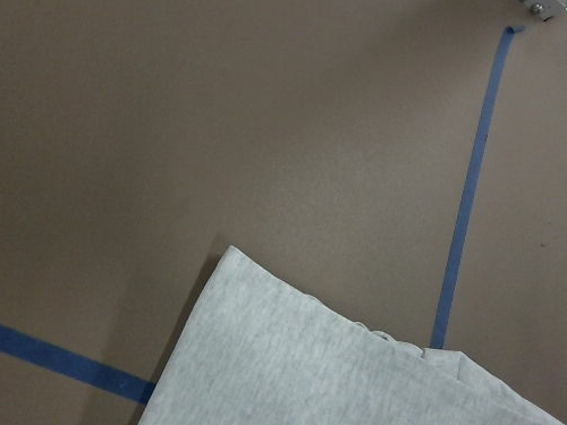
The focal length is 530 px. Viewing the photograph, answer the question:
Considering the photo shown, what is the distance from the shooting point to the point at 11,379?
0.726 feet

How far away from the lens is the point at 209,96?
295mm

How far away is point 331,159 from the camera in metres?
0.319

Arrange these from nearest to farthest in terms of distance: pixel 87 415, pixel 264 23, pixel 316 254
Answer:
1. pixel 87 415
2. pixel 316 254
3. pixel 264 23

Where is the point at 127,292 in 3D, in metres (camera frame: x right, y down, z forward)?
(-0.074, 0.038, 0.250)

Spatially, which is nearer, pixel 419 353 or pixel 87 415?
pixel 87 415

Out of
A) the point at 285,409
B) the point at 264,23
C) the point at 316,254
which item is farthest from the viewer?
the point at 264,23

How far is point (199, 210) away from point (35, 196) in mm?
77

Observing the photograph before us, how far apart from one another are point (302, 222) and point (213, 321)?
76 millimetres

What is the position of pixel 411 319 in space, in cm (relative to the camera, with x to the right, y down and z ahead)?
(7.7, 6.4, 31.5)

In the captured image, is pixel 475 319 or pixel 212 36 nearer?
pixel 212 36

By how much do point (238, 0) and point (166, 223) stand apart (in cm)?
14.6

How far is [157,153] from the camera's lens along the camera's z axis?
0.273 meters

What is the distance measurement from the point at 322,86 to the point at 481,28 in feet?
0.534

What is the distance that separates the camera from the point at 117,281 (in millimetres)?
249

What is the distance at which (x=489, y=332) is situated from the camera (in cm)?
33.8

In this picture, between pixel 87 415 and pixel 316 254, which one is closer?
pixel 87 415

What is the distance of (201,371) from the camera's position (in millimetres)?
254

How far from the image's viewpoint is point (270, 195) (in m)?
0.295

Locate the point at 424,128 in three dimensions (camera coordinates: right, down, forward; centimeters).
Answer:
(9.5, -5.7, 35.7)

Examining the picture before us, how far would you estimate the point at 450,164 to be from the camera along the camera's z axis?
1.181ft

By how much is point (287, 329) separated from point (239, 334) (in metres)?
0.027

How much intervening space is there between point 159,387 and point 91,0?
0.200 metres
